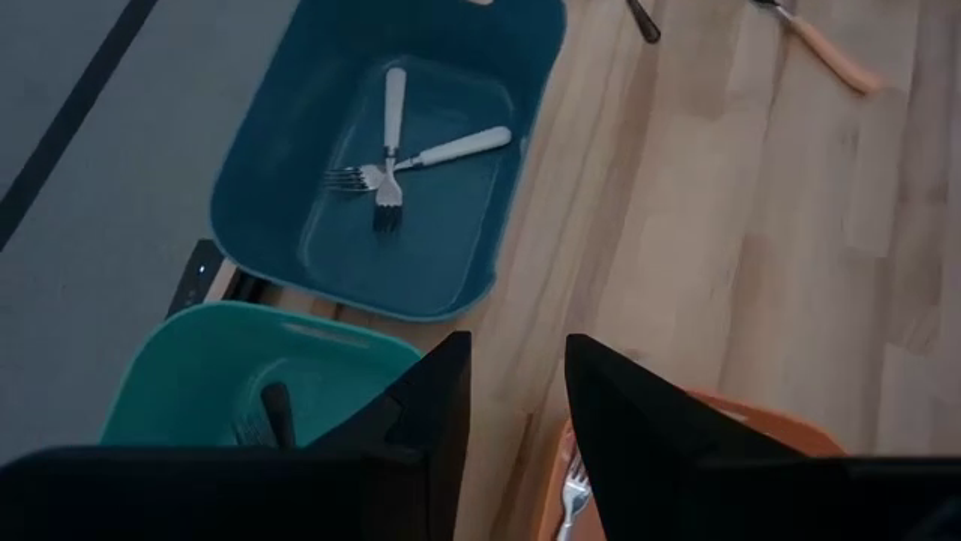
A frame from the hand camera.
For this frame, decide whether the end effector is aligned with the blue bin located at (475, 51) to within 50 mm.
Nope
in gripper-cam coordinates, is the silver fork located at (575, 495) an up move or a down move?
Down
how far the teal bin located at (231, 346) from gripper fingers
285 mm
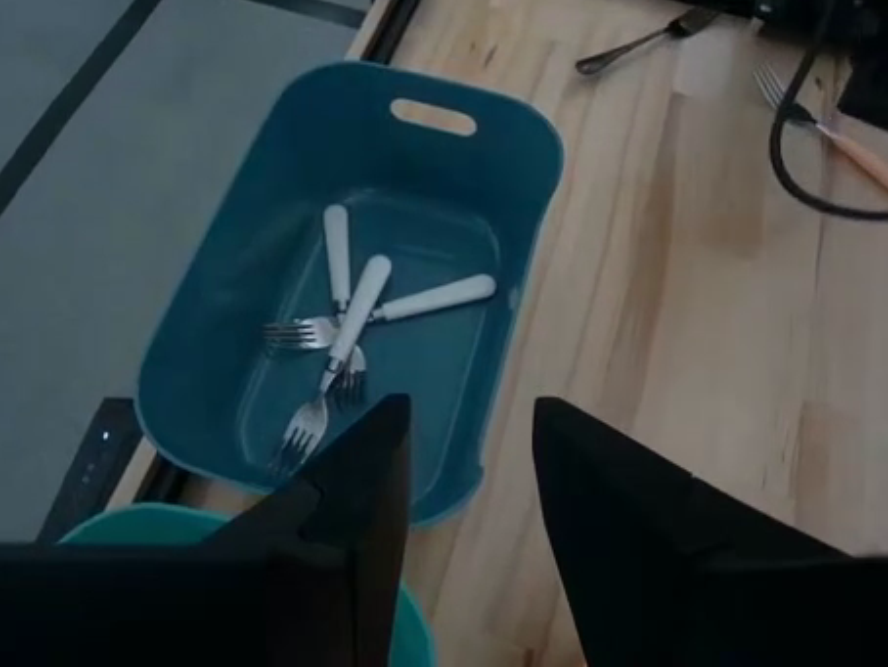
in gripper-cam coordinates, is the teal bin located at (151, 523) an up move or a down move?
Down
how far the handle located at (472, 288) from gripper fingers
360 mm
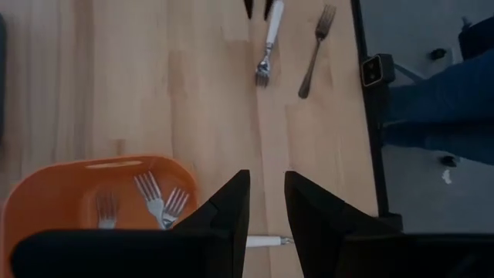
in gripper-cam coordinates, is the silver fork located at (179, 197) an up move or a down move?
Down
